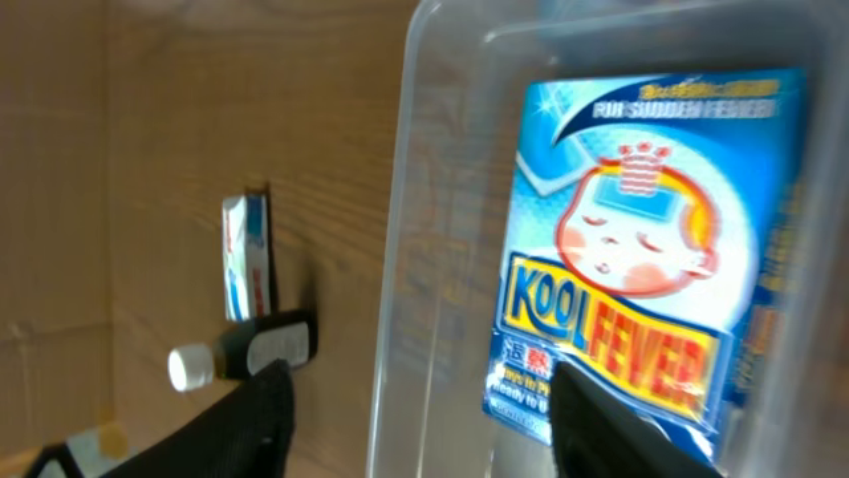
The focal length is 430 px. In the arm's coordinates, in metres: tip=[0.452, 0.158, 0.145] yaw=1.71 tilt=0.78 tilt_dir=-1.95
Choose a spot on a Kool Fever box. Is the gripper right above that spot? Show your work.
Kool Fever box: at (634, 252)
Where the gripper would land: (605, 302)
Error right in the image ≈ 0.010 m
Error up in the image ≈ 0.023 m
Image right, in the arm's axes = (cos(yaw), sin(yaw)) = (cos(1.71), sin(1.71)) = (-0.139, 0.990)
Image up, in the arm's axes = (-sin(yaw), cos(yaw)) = (-0.990, -0.139)
Move = error right * image right + error up * image up = 0.010 * (-0.139, 0.990) + 0.023 * (-0.990, -0.139) = (-0.024, 0.007) m
Target = tip + move = (0.452, 0.158) + (-0.024, 0.007) = (0.428, 0.165) m
Length of the move = sqrt((-0.024)^2 + 0.007^2) = 0.025 m
Lined up (within 0.02 m)? 0.025 >= 0.02, so no
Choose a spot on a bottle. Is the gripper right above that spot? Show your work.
Bottle: at (246, 348)
Where the gripper would land: (605, 302)
Error right in the image ≈ -0.256 m
Error up in the image ≈ -0.070 m
Image right, in the arm's axes = (cos(yaw), sin(yaw)) = (cos(1.71), sin(1.71)) = (-0.139, 0.990)
Image up, in the arm's axes = (-sin(yaw), cos(yaw)) = (-0.990, -0.139)
Move = error right * image right + error up * image up = -0.256 * (-0.139, 0.990) + (-0.070) * (-0.990, -0.139) = (0.105, -0.244) m
Target = tip + move = (0.452, 0.158) + (0.105, -0.244) = (0.557, -0.086) m
Length of the move = sqrt(0.105^2 + (-0.244)^2) = 0.266 m
Lined up (within 0.02 m)? 0.266 >= 0.02, so no
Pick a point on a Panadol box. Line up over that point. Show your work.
Panadol box: at (248, 252)
Where the gripper would land: (605, 302)
Error right in the image ≈ -0.322 m
Error up in the image ≈ -0.003 m
Image right, in the arm's axes = (cos(yaw), sin(yaw)) = (cos(1.71), sin(1.71)) = (-0.139, 0.990)
Image up, in the arm's axes = (-sin(yaw), cos(yaw)) = (-0.990, -0.139)
Move = error right * image right + error up * image up = -0.322 * (-0.139, 0.990) + (-0.003) * (-0.990, -0.139) = (0.048, -0.318) m
Target = tip + move = (0.452, 0.158) + (0.048, -0.318) = (0.500, -0.160) m
Length of the move = sqrt(0.048^2 + (-0.318)^2) = 0.322 m
Already lined up (within 0.02 m)? 0.322 >= 0.02, so no
